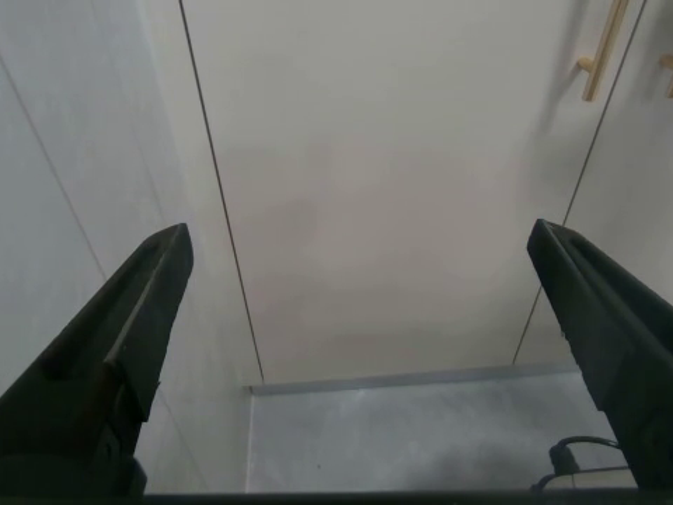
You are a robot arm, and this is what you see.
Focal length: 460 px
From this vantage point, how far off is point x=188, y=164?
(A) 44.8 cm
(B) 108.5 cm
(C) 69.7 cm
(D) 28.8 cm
(A)
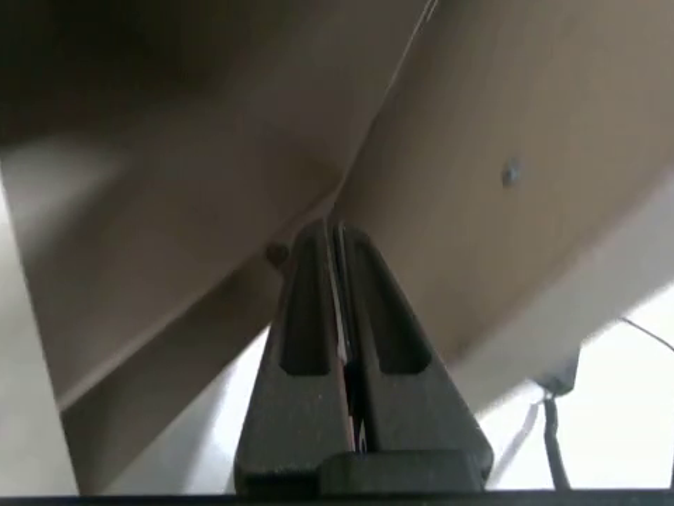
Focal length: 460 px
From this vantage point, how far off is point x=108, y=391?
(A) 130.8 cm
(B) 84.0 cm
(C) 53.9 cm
(C)
